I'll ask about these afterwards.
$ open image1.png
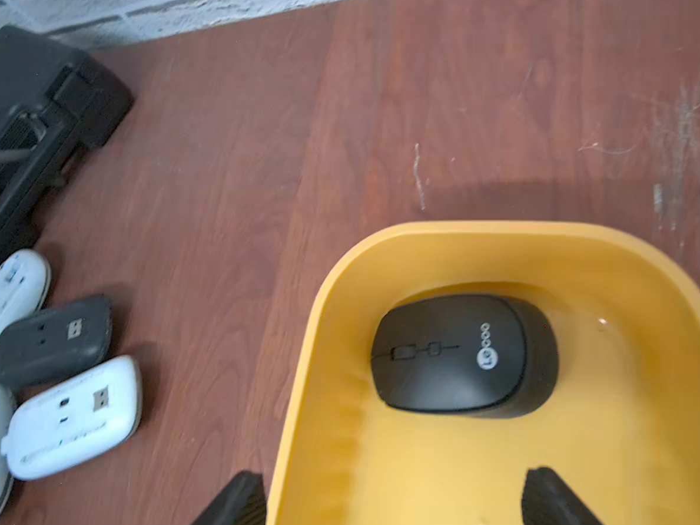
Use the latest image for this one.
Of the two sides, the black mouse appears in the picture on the right.
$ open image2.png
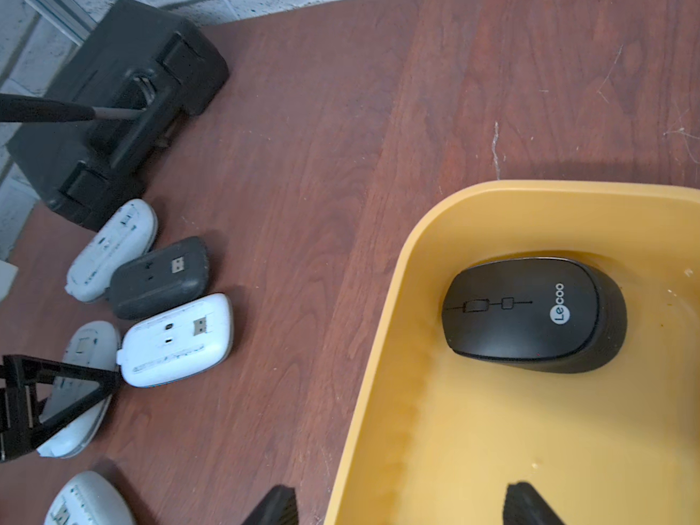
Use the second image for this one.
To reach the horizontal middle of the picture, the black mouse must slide left.
